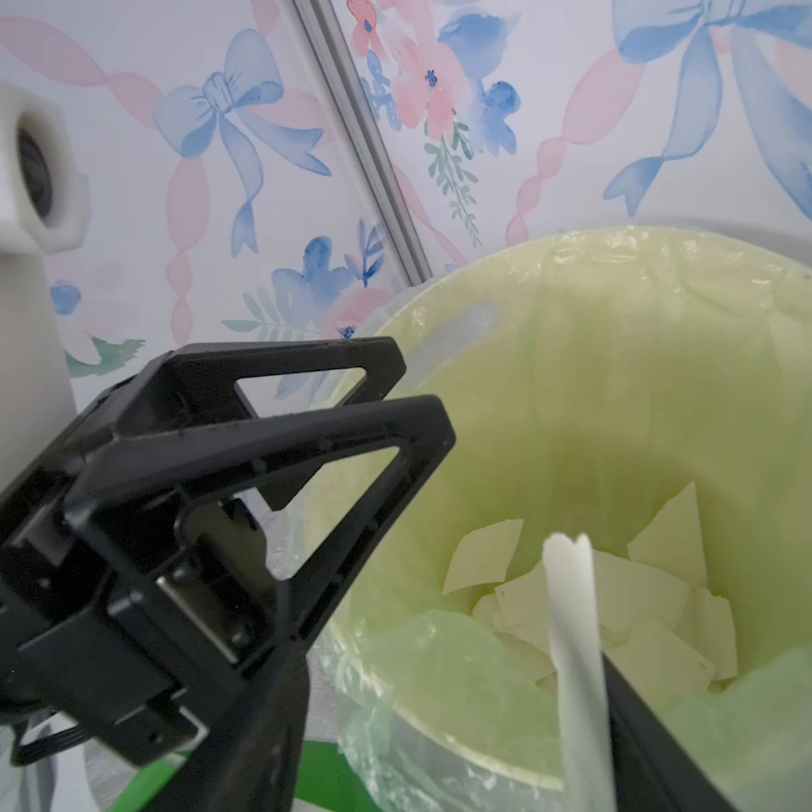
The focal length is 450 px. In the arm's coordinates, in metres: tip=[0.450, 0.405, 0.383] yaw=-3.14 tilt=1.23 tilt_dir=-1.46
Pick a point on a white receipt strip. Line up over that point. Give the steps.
White receipt strip: pixel (576, 633)
Where the gripper would land: (512, 731)
Gap right in the image: about 0.026 m
Gap up in the image: about 0.002 m
Image right, in the arm's axes = (cos(yaw), sin(yaw)) = (cos(-3.14), sin(-3.14)) = (-1.000, -0.002)
Image up, in the arm's axes = (-sin(yaw), cos(yaw)) = (0.002, -1.000)
Move = gap right * image right + gap up * image up = 0.026 * (-1.000, -0.002) + 0.002 * (0.002, -1.000) = (-0.026, -0.002) m
Target = tip + move = (0.450, 0.405) + (-0.026, -0.002) = (0.424, 0.403) m
Distance to move = sqrt((-0.026)^2 + (-0.002)^2) = 0.026 m
Lined up before the move (within 0.02 m)? 0.026 >= 0.02, so no
